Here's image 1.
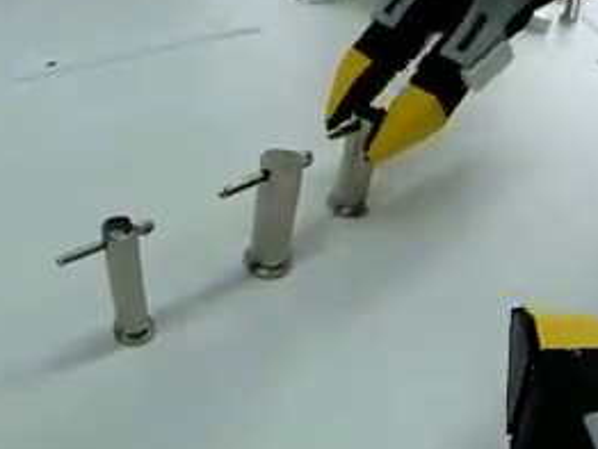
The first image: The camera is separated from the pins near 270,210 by 22.2 centimeters.
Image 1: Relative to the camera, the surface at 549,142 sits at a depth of 40.8 centimeters.
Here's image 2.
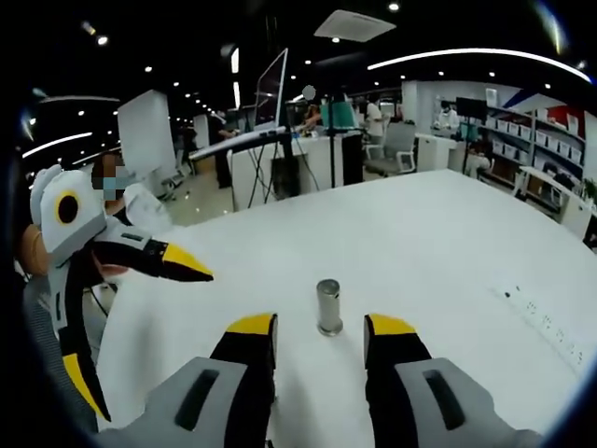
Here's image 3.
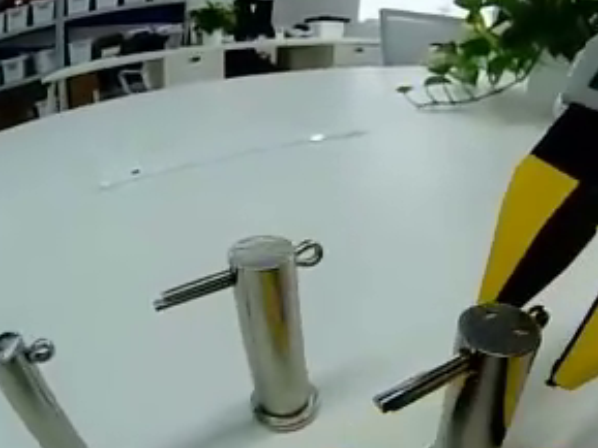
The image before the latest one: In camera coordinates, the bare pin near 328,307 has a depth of 15.7 centimeters.
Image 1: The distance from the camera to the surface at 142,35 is 49.1 centimeters.
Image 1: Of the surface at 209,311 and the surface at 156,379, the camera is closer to the surface at 156,379.
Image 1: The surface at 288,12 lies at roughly 63.1 centimeters from the camera.
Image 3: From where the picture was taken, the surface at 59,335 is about 19.7 centimeters away.
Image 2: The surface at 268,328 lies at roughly 9.1 centimeters from the camera.
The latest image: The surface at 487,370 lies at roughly 8.3 centimeters from the camera.
